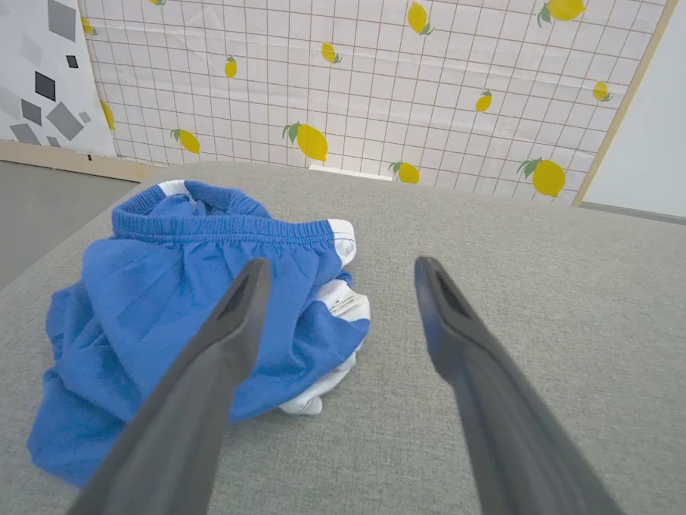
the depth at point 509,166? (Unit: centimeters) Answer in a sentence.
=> Point 509,166 sits about 89 cm away.
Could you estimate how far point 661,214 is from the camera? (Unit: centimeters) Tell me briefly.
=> Looks like 108 cm.
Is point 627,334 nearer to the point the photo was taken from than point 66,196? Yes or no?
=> Yes
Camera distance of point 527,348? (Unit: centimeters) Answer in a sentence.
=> The depth is 24 cm.
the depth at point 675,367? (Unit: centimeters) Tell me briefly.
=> Roughly 24 cm.
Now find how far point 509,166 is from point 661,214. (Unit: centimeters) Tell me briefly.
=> Approximately 57 cm.
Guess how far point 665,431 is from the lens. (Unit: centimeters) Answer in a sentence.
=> The depth is 20 cm.
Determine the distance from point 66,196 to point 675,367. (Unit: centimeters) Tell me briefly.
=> Around 128 cm.
